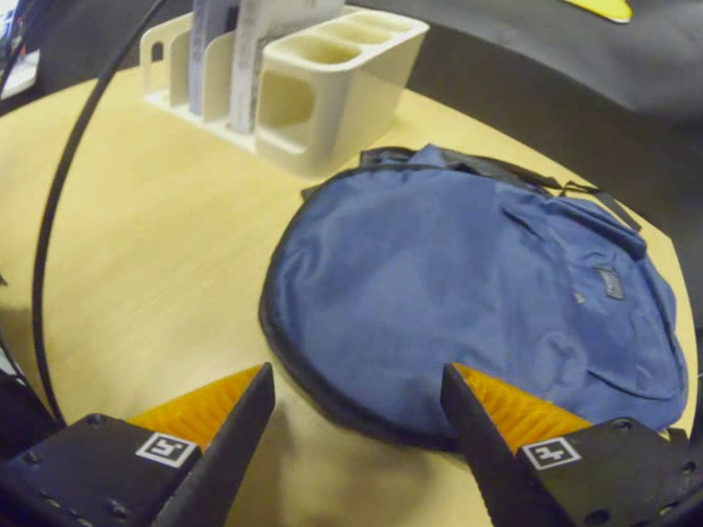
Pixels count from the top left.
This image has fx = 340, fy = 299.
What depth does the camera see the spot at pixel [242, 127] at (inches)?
The spot at pixel [242, 127] sits about 16in away.

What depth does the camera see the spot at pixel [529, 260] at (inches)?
The spot at pixel [529, 260] sits about 11in away.

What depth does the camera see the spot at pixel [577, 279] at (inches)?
The spot at pixel [577, 279] sits about 11in away.

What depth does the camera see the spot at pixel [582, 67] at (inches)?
The spot at pixel [582, 67] sits about 17in away.

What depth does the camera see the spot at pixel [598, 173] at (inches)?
The spot at pixel [598, 173] sits about 22in away.

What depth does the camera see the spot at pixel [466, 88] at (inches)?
The spot at pixel [466, 88] sits about 24in away.

